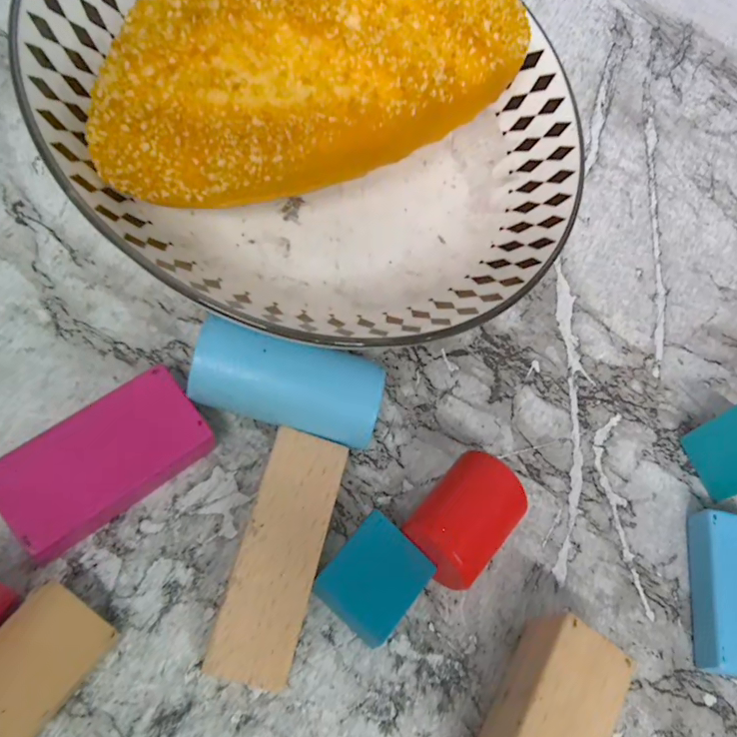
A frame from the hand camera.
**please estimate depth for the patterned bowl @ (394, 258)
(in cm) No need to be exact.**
About 26 cm.

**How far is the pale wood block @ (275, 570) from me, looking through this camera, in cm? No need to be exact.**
Around 20 cm.

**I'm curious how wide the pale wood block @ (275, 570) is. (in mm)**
That'd be about 24 mm.

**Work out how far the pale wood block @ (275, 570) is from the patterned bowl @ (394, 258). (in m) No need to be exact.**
Roughly 0.12 m in a straight line.

